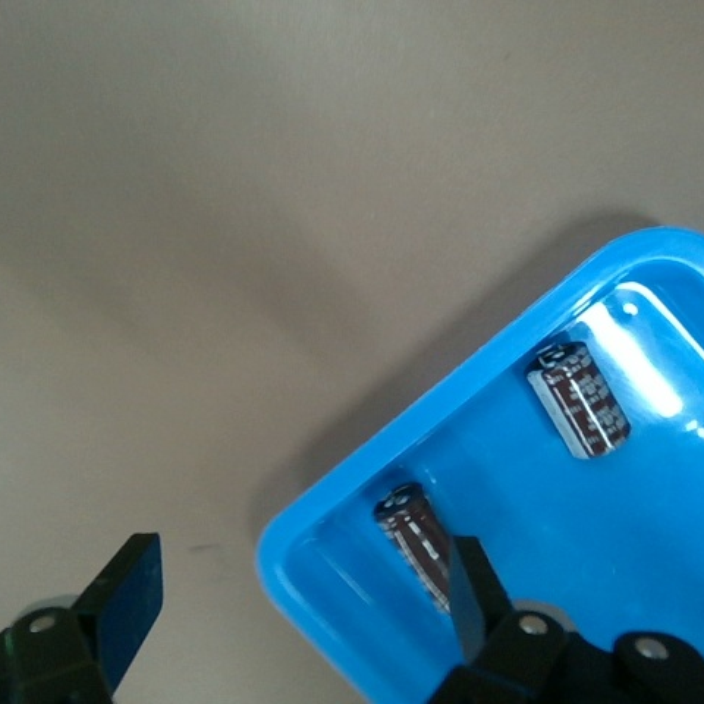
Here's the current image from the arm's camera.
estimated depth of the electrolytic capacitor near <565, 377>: 0.246 m
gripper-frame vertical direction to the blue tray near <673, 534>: down
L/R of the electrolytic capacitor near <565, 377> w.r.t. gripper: right
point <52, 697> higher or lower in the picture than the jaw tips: lower
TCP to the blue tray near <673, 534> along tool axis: 0.117 m
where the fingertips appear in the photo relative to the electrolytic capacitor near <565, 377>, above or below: below
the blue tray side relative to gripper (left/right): right
